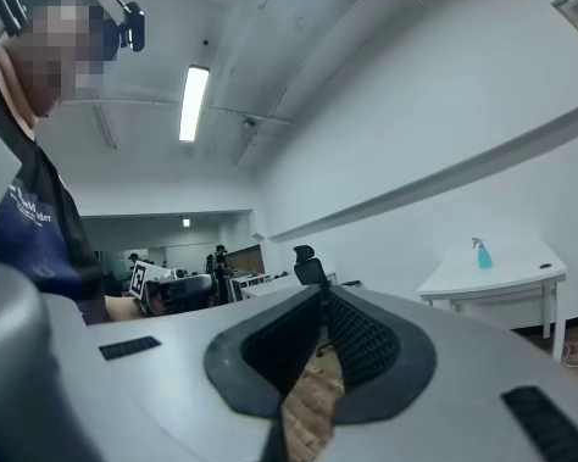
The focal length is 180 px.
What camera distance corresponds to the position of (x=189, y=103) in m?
1.53

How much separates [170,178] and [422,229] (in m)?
3.77

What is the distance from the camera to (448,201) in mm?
1060

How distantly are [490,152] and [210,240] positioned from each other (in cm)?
606.0

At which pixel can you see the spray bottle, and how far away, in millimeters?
(481, 252), 747 millimeters

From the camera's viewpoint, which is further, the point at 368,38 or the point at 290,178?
the point at 290,178

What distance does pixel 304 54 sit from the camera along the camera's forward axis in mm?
1492

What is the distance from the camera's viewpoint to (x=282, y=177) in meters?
2.83

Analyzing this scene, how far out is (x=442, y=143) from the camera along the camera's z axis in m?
0.90

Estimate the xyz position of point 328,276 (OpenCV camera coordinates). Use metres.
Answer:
(0.484, 0.576, 2.289)

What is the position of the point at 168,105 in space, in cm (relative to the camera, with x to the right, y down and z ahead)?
(-149.4, -139.5, 173.0)

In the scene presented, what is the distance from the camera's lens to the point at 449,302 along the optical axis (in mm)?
1155

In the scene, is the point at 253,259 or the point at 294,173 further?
the point at 253,259

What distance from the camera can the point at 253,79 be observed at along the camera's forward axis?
5.989ft

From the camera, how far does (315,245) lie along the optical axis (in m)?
2.58

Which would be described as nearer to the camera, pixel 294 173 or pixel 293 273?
pixel 294 173

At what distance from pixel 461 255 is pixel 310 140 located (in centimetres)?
203.0

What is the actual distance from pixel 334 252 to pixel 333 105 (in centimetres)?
175.9
